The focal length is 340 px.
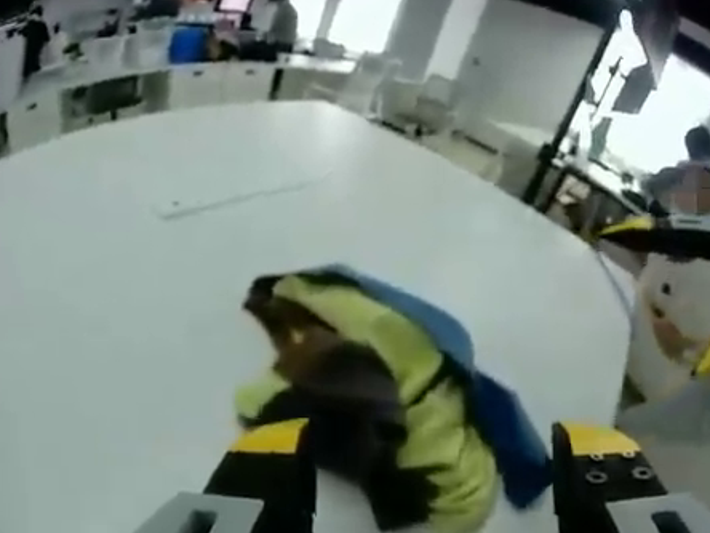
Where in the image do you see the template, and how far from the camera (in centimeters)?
(224,196), 48.7 centimeters

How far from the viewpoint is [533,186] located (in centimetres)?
92.4

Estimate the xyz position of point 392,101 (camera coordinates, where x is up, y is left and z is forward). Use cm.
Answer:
(180.9, -33.6, 341.5)

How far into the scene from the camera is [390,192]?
0.61 meters

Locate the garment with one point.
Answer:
(386, 402)

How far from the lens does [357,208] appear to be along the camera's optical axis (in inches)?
21.04

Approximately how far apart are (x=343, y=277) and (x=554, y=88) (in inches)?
193.11

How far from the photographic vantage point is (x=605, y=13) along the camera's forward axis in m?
2.60

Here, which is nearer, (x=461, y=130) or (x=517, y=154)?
(x=517, y=154)

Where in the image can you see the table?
[98, 290]

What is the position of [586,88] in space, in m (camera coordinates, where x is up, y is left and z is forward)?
(0.499, -0.586, 0.665)

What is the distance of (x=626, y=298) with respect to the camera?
0.49 metres

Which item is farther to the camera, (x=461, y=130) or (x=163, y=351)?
(x=461, y=130)

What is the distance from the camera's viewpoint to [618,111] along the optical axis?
121.1 centimetres

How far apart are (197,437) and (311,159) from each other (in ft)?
1.87

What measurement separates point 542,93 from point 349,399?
5.02 m

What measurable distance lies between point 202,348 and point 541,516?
31.9 cm

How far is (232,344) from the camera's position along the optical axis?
285 mm

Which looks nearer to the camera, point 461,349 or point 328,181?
point 461,349

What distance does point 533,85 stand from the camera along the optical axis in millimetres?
3795
